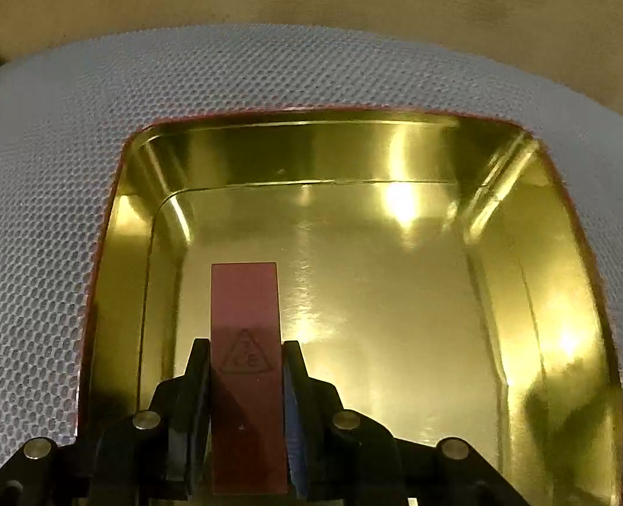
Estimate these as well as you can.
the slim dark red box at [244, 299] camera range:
11.5 centimeters.
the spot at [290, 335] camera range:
14.8 centimeters.
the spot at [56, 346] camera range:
12.7 centimeters.
